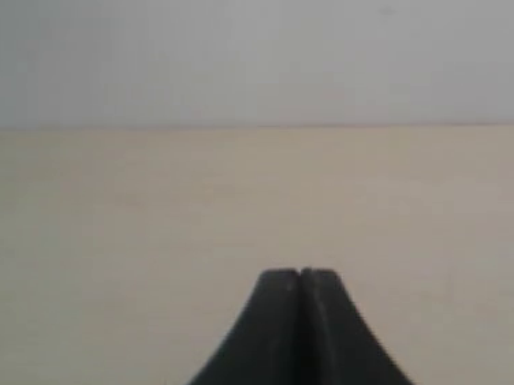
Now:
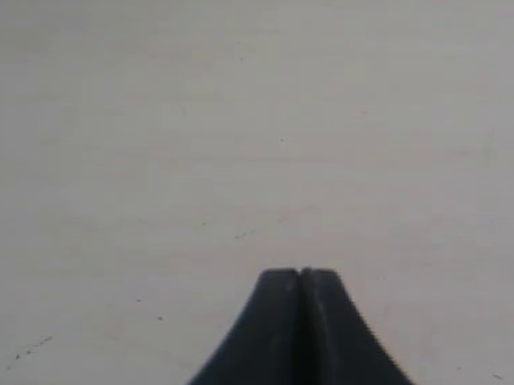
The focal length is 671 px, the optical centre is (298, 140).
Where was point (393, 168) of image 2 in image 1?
hidden
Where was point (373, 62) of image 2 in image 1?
[334, 200]
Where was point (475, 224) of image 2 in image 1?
[438, 376]
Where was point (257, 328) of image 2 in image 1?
on the gripper
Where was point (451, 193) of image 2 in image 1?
[413, 341]
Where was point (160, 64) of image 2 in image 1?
[123, 210]
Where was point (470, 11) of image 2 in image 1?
[426, 146]
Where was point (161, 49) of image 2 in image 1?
[124, 194]
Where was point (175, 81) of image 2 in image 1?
[137, 227]
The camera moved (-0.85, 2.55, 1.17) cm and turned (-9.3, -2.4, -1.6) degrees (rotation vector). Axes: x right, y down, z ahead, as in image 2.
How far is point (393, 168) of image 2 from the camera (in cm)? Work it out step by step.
Same point in image 1: hidden, so can't triangulate
Estimated depth ≈ 43.7 cm
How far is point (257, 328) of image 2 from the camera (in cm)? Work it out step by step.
Same point in image 1: it moves with the camera, so can't triangulate
Estimated depth ≈ 9.3 cm
